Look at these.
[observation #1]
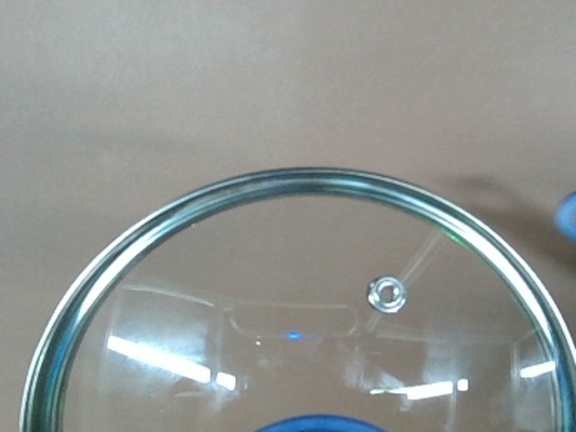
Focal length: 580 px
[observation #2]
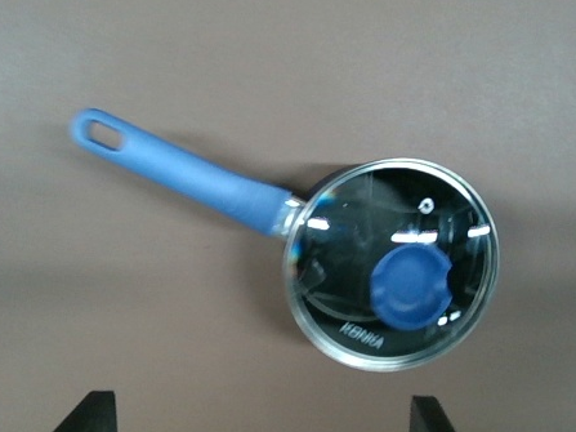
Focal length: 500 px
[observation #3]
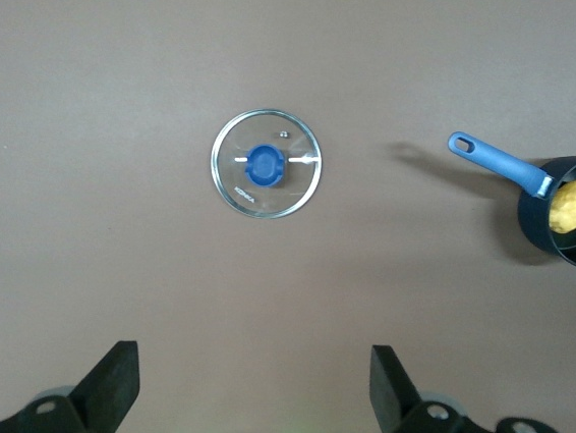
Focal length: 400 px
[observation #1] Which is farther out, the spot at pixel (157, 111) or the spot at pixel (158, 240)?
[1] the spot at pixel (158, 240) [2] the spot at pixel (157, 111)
[2] the spot at pixel (157, 111)

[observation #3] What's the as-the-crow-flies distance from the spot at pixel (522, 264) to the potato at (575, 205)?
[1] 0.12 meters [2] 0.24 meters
[1] 0.12 meters

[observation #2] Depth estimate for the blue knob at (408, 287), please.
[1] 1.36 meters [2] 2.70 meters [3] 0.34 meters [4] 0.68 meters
[3] 0.34 meters

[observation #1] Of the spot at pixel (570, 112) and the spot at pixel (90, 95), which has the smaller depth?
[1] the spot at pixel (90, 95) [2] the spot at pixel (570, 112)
[2] the spot at pixel (570, 112)

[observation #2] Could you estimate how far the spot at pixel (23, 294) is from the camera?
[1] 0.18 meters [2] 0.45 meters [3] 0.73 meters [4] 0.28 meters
[2] 0.45 meters

